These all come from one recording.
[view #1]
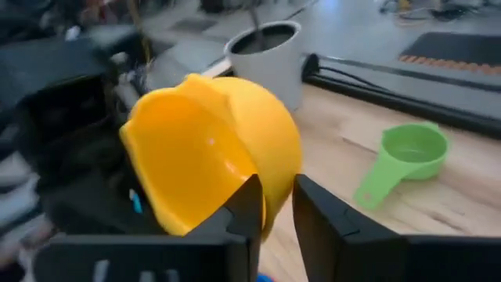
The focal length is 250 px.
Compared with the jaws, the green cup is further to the right in the image.
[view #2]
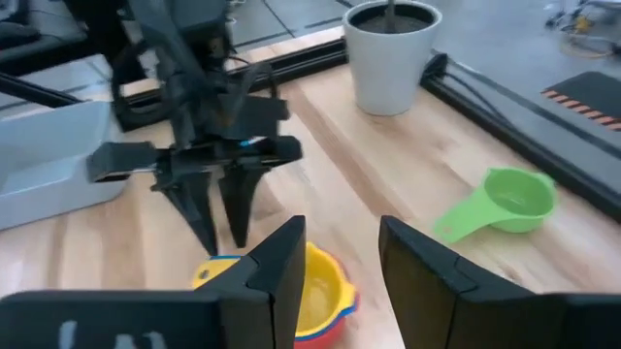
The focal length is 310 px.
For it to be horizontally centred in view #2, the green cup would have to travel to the left.
